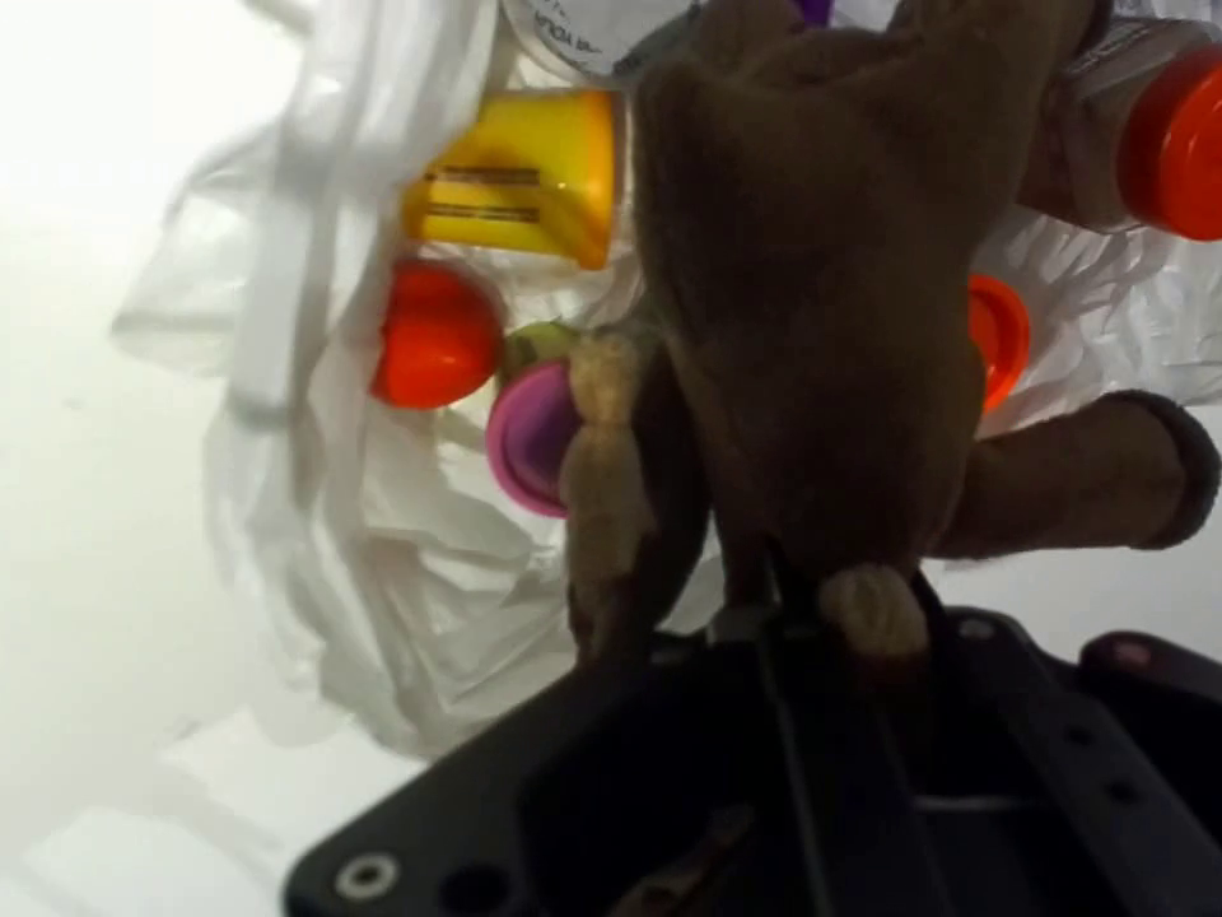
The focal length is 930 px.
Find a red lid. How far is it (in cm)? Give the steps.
Pixel: (435, 338)
Endpoints: (430, 409), (453, 268)
Apparent span = √((453 - 430)² + (409 - 268)²) = 143 px
True span ≈ 4.0 cm
Distance = focal length · true span / apparent span = 930 · 4.0 / 143 = 26.0 cm
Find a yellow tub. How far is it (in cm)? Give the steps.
Pixel: (514, 172)
Endpoints: (504, 250), (531, 91)
Apparent span = √((531 - 504)² + (250 - 91)²) = 161 px
True span ≈ 4.2 cm
Distance = focal length · true span / apparent span = 930 · 4.2 / 161 = 24.3 cm
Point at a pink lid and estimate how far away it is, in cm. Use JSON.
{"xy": [528, 437], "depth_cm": 26.7}
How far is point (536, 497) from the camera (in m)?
0.28
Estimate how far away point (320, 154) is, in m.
0.18
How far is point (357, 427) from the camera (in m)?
0.25
